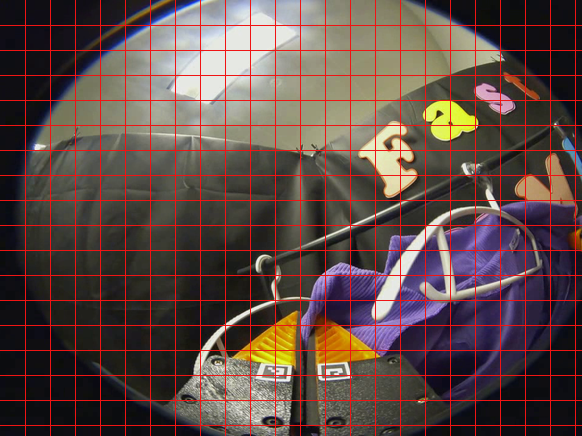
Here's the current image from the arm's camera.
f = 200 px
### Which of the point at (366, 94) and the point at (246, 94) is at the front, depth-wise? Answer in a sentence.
Comparing the point at (366, 94) with the point at (246, 94), the nearer to the camera is the point at (366, 94).

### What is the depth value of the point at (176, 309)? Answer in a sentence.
The point at (176, 309) appears at a camera distance of 36.5 centimeters.

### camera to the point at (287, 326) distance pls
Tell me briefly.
The point at (287, 326) is at a depth of 11.1 centimeters.

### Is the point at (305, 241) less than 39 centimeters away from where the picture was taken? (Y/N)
N

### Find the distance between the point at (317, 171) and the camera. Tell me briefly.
The depth at the point at (317, 171) is 104.9 centimeters.

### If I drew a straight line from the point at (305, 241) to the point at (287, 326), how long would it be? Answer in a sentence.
The Euclidean distance from the point at (305, 241) to the point at (287, 326) measures 62.6 centimeters.

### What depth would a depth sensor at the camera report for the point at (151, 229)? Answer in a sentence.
From the lens, the point at (151, 229) is about 42.0 centimeters away.

